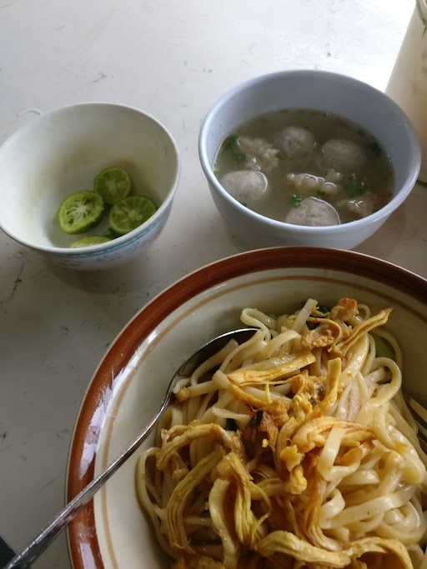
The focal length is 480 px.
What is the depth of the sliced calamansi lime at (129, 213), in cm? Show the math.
Endpoints: (108, 227), (152, 200)
Actual span ≈ 3.1 cm
Span in pixels = √((152 - 108)² + (227 - 200)²) = 52 px
Distance from the camera = focal length · actual span / span in pixels = 480 · 3.1 / 52 = 28.6 cm
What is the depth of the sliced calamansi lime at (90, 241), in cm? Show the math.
Endpoints: (70, 244), (111, 238)
Actual span ≈ 2.4 cm
Span in pixels = √((111 - 70)² + (244 - 238)²) = 41 px
Distance from the camera = focal length · actual span / span in pixels = 480 · 2.4 / 41 = 28.1 cm
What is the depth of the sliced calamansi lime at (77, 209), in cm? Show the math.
Endpoints: (57, 212), (103, 212)
Actual span ≈ 2.8 cm
Span in pixels = 103 - 57 = 46 px
Distance from the camera = focal length · actual span / span in pixels = 480 · 2.8 / 46 = 29.2 cm
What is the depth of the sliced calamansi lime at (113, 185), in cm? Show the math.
Endpoints: (100, 195), (128, 172)
Actual span ≈ 2.3 cm
Span in pixels = √((128 - 100)² + (195 - 172)²) = 36 px
Distance from the camera = focal length · actual span / span in pixels = 480 · 2.3 / 36 = 30.7 cm
